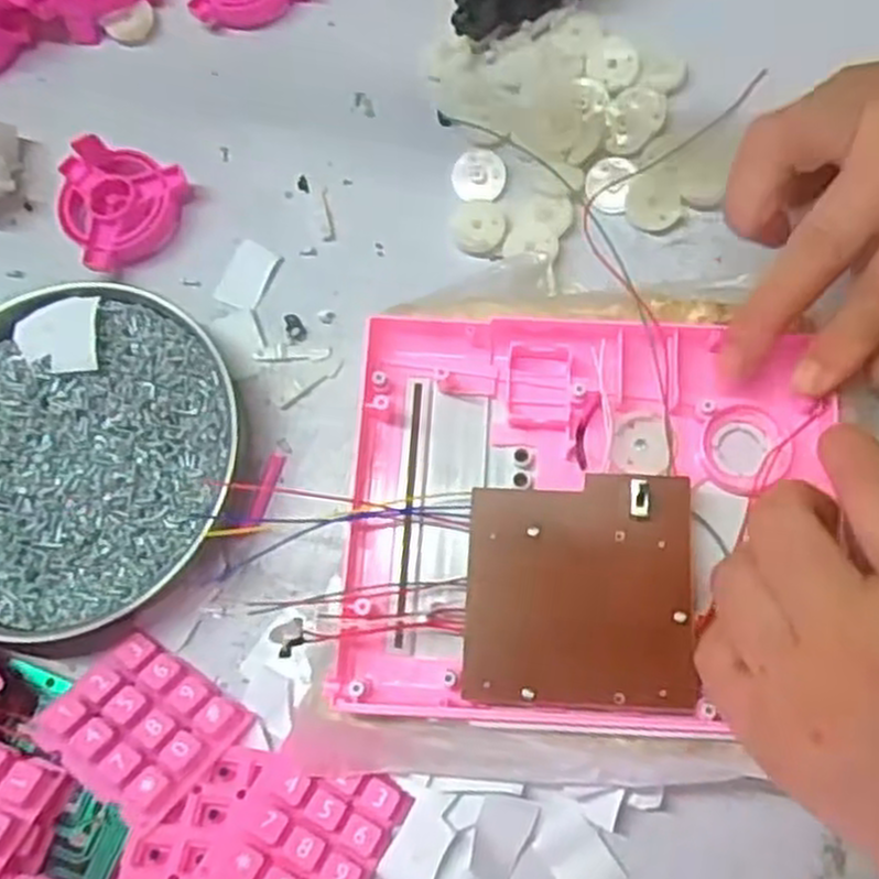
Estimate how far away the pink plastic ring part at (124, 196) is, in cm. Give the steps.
Edge pixels: (58, 170), (182, 219)
Actual span: about 5.7 cm
Apparent span = sqrt((182 - 58)^2 + (219 - 170)^2) = 133 px
Focal length: about 880 px
Depth = focal length * actual span / apparent span = 880 * 5.7 / 133 = 37.7 cm
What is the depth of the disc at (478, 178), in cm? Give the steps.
Edge pixels: (450, 175), (507, 175)
Actual span: about 2.4 cm
Apparent span = 507 - 450 = 57 px
Depth = focal length * actual span / apparent span = 880 * 2.4 / 57 = 37.1 cm
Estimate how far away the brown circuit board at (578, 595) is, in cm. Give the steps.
Edge pixels: (466, 596), (694, 596)
Actual span: about 7.4 cm
Apparent span = 694 - 466 = 228 px
Depth = focal length * actual span / apparent span = 880 * 7.4 / 228 = 28.6 cm
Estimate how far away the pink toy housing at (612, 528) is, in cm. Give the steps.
Edge pixels: (352, 480), (826, 480)
Actual span: about 15.9 cm
Apparent span = 826 - 352 = 474 px
Depth = focal length * actual span / apparent span = 880 * 15.9 / 474 = 29.5 cm
